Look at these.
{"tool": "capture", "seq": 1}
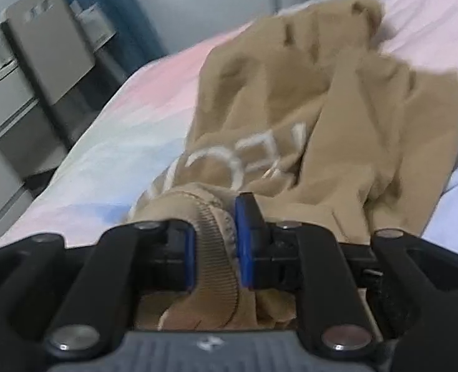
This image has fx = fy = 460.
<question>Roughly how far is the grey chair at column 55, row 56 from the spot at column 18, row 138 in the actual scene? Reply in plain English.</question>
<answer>Measured point to point, the grey chair at column 55, row 56 and the spot at column 18, row 138 are 353 millimetres apart.</answer>
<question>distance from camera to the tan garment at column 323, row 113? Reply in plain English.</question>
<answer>Along the camera's viewing axis, the tan garment at column 323, row 113 is 339 millimetres out.</answer>
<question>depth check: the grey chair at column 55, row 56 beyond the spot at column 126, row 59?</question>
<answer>Nope.</answer>
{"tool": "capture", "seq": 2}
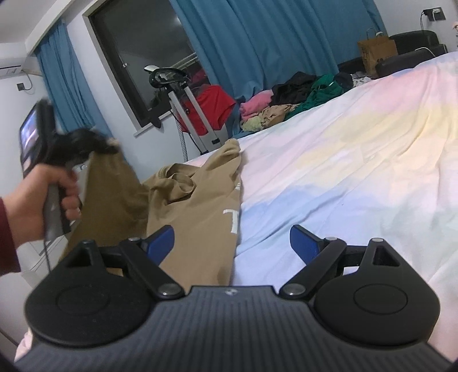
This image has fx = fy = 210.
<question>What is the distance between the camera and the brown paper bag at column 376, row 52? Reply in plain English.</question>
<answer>Seen from the camera, the brown paper bag at column 376, row 52 lies at a depth of 996 millimetres.</answer>
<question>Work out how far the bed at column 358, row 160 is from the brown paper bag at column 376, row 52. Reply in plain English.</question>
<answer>Straight-line distance, the bed at column 358, row 160 to the brown paper bag at column 376, row 52: 1352 millimetres.</answer>
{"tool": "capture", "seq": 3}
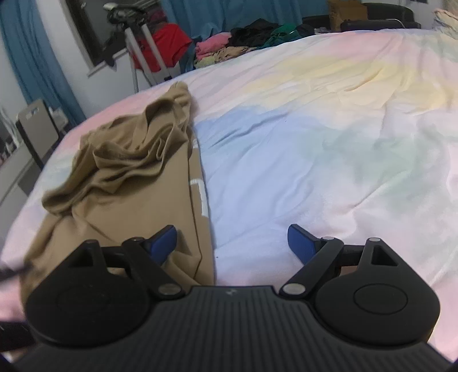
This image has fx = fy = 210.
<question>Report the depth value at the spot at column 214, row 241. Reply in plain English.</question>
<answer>Measured from the camera, the spot at column 214, row 241 is 170 millimetres away.</answer>
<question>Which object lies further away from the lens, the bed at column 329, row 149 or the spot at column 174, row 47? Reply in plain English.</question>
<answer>Between the bed at column 329, row 149 and the spot at column 174, row 47, the object deeper in the scene is the spot at column 174, row 47.</answer>
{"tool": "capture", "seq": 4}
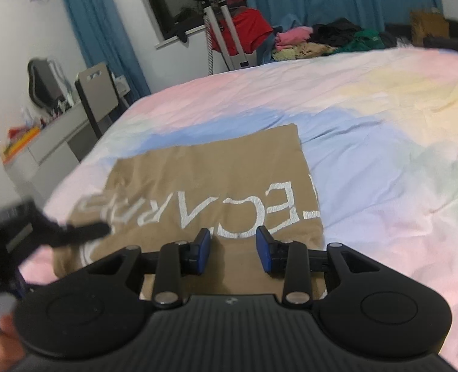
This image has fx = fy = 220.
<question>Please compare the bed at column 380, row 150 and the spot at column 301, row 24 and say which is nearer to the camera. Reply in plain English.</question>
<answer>Of the spot at column 301, row 24 and the bed at column 380, row 150, the one nearer the lens is the bed at column 380, row 150.</answer>
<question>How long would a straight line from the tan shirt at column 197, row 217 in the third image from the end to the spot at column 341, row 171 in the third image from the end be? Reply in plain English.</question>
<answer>Taking depth into account, the tan shirt at column 197, row 217 in the third image from the end and the spot at column 341, row 171 in the third image from the end are 224 millimetres apart.</answer>
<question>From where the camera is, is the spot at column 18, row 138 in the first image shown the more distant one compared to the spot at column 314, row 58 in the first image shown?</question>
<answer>Yep.</answer>
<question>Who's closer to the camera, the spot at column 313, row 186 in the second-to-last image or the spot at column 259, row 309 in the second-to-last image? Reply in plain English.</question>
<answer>Of the spot at column 313, row 186 in the second-to-last image and the spot at column 259, row 309 in the second-to-last image, the lower depth value goes to the spot at column 259, row 309 in the second-to-last image.</answer>
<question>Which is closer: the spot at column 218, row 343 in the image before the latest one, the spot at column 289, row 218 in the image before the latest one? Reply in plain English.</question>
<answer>Looking at the spot at column 218, row 343 in the image before the latest one and the spot at column 289, row 218 in the image before the latest one, what sits nearer the lens is the spot at column 218, row 343 in the image before the latest one.</answer>
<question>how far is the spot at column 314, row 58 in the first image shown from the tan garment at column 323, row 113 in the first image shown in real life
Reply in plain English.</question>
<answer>The tan garment at column 323, row 113 in the first image shown and the spot at column 314, row 58 in the first image shown are 88 millimetres apart.</answer>
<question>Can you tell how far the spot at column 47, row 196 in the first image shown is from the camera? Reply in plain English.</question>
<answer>The camera is separated from the spot at column 47, row 196 in the first image shown by 588 millimetres.</answer>
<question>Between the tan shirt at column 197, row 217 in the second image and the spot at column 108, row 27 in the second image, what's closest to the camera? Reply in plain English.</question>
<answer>Of the tan shirt at column 197, row 217 in the second image and the spot at column 108, row 27 in the second image, nearest the camera position is the tan shirt at column 197, row 217 in the second image.</answer>
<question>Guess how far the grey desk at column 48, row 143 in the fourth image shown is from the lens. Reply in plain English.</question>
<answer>From where the picture was taken, the grey desk at column 48, row 143 in the fourth image shown is about 944 millimetres away.</answer>
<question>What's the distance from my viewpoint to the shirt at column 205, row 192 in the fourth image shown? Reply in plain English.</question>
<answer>The depth of the shirt at column 205, row 192 in the fourth image shown is 201 millimetres.</answer>
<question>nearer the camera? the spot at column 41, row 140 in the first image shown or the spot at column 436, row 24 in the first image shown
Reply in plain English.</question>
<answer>Of the spot at column 41, row 140 in the first image shown and the spot at column 436, row 24 in the first image shown, the shallower in depth is the spot at column 436, row 24 in the first image shown.</answer>
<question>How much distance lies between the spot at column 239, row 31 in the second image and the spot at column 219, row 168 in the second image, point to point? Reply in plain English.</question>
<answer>Measured in 3D, the distance from the spot at column 239, row 31 in the second image to the spot at column 219, row 168 in the second image is 1351 millimetres.</answer>
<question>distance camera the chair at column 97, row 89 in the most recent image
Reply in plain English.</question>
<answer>The chair at column 97, row 89 in the most recent image lies at roughly 1178 millimetres from the camera.</answer>
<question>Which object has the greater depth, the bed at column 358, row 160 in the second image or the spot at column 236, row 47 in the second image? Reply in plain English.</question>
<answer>Out of the bed at column 358, row 160 in the second image and the spot at column 236, row 47 in the second image, the one further from the camera is the spot at column 236, row 47 in the second image.</answer>
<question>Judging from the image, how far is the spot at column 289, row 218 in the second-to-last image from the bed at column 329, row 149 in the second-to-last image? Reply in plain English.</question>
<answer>The Euclidean distance from the spot at column 289, row 218 in the second-to-last image to the bed at column 329, row 149 in the second-to-last image measures 91 millimetres.</answer>
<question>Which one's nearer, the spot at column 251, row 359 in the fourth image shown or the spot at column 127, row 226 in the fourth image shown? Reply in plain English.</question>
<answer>For the spot at column 251, row 359 in the fourth image shown versus the spot at column 127, row 226 in the fourth image shown, closer to the camera is the spot at column 251, row 359 in the fourth image shown.</answer>
